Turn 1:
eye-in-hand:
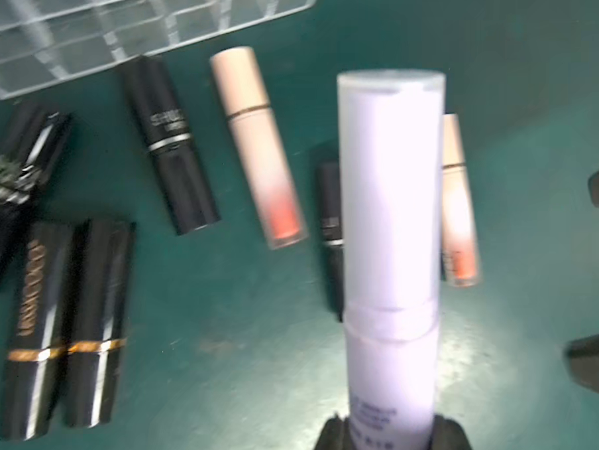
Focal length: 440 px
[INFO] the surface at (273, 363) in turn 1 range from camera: 9.3 inches.
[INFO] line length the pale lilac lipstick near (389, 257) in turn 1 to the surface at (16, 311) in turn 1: 7.1 inches.
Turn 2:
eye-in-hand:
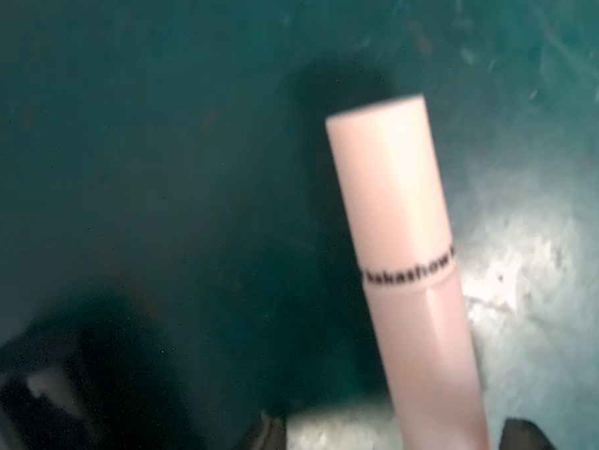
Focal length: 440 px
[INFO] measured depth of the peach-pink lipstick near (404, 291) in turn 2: 3.1 inches.
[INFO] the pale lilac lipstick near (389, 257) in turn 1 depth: 2.8 inches.
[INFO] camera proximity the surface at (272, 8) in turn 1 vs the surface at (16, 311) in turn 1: The surface at (16, 311) in turn 1.
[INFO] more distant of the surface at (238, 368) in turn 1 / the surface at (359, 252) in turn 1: The surface at (238, 368) in turn 1.
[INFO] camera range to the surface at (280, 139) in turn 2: 3.5 inches.
